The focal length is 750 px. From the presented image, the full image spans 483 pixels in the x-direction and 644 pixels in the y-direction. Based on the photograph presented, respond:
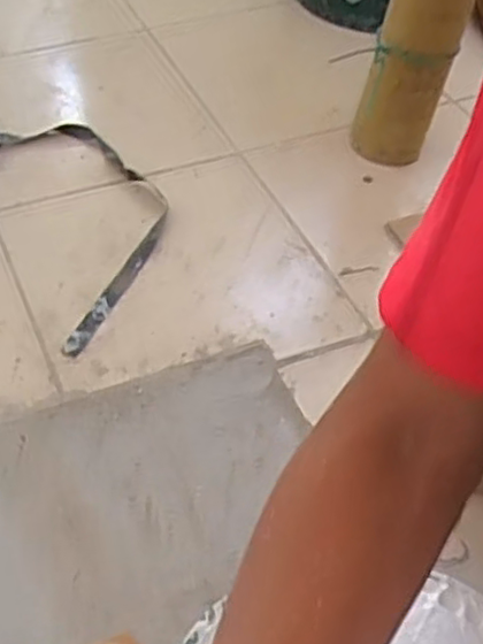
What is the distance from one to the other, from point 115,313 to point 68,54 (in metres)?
0.495

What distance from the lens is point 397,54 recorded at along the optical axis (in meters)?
0.805

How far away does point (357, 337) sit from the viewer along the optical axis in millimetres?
735

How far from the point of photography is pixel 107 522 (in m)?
0.581

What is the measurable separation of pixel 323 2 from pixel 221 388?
0.698 metres

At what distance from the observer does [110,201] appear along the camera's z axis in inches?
33.20

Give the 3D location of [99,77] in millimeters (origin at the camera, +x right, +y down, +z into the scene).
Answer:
(-187, -317, 994)

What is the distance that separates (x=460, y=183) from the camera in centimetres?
28.3

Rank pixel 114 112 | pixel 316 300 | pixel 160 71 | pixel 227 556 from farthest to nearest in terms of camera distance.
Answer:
pixel 160 71 > pixel 114 112 > pixel 316 300 > pixel 227 556

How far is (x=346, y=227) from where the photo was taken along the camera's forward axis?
2.793 ft

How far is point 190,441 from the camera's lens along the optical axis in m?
0.640

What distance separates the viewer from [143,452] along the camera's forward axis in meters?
0.627

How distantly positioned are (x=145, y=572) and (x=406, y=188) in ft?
1.776

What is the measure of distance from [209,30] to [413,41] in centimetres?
43.3

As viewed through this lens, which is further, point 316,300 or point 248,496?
point 316,300

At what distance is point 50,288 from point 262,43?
611 millimetres

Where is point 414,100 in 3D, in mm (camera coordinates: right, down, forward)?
(182, -234, 848)

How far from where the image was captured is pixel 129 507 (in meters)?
0.593

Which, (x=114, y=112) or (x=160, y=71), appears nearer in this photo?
(x=114, y=112)

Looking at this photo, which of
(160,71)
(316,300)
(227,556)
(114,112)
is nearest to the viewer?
(227,556)

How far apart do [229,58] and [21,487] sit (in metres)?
0.789

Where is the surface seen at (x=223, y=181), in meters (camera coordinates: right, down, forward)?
(-0.023, -0.161, 0.888)

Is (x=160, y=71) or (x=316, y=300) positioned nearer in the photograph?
(x=316, y=300)
